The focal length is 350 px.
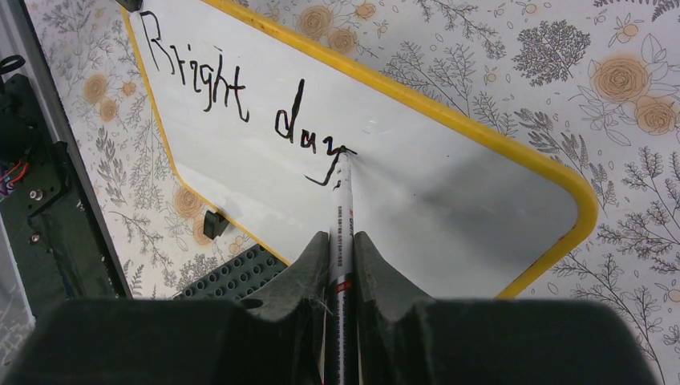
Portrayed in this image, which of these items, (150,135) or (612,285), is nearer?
(612,285)

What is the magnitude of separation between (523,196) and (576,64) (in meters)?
0.23

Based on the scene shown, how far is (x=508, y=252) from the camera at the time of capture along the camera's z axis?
0.16 m

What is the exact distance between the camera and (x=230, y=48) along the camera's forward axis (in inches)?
7.57

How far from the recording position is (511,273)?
0.17m

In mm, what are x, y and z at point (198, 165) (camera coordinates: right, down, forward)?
(-130, -28, 311)

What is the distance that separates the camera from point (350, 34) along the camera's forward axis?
1.170 ft

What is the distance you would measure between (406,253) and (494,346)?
17.6 cm

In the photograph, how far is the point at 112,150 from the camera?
1.392 feet

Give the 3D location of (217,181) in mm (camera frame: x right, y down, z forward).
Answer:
(-111, -13, 307)

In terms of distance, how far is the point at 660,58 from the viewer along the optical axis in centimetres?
28.1

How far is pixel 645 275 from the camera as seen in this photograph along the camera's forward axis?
0.27m

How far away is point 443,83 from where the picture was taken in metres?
0.33

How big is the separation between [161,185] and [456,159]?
358mm

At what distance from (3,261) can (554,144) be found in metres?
0.65

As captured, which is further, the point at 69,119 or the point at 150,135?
the point at 69,119

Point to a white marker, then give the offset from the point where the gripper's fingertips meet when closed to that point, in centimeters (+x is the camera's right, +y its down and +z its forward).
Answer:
[342, 233], offset (0.0, -0.4, -1.4)

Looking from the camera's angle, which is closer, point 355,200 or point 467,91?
point 355,200
